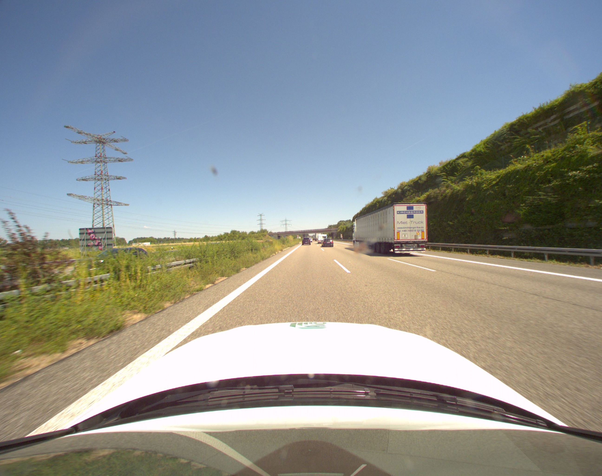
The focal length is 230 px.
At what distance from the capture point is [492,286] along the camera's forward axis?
21.4 feet

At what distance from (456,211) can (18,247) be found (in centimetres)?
3011

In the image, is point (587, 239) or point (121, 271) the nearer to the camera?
point (121, 271)

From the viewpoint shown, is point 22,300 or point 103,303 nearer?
point 22,300

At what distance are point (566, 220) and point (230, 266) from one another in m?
20.3

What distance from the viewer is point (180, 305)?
5188mm

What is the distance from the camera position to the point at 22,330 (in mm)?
3103

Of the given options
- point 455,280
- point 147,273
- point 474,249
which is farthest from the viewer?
point 474,249

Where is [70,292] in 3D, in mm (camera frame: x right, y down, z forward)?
(-4026, 947, 3860)

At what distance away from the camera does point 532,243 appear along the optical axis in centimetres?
1513

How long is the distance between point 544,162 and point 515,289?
1642 centimetres

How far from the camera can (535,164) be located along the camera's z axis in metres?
16.5

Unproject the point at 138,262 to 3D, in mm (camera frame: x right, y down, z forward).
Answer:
(-4489, 672, 6072)

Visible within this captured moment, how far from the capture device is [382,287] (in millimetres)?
6727

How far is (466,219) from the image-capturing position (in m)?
22.9

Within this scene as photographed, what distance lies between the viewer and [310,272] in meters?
10.0

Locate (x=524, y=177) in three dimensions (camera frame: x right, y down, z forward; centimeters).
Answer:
(1682, -448, 1731)

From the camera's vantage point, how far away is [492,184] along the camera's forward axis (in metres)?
20.3

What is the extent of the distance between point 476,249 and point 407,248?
6.63 meters

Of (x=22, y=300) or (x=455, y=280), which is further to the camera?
(x=455, y=280)

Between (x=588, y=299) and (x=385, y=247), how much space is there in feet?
46.4

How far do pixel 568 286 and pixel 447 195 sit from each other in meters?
23.8

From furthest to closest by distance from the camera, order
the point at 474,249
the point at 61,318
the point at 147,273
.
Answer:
the point at 474,249 > the point at 147,273 > the point at 61,318
